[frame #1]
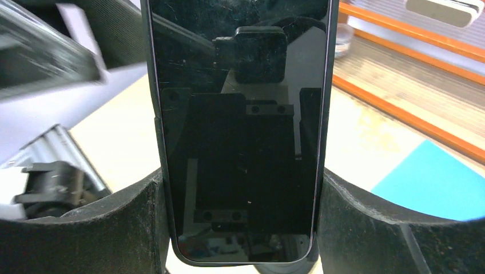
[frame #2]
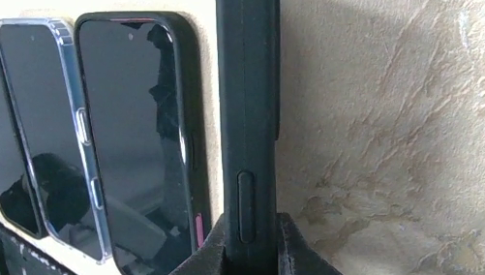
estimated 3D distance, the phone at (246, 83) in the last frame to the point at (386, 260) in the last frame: 0.095 m
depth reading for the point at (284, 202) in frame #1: 0.112 m
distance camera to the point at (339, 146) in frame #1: 0.485 m
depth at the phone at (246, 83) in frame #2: 0.088 m
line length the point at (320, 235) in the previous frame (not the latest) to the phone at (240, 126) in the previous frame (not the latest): 0.068 m
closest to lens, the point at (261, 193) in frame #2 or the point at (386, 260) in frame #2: The point at (261, 193) in frame #2
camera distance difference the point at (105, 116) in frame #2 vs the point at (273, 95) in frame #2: 0.127 m
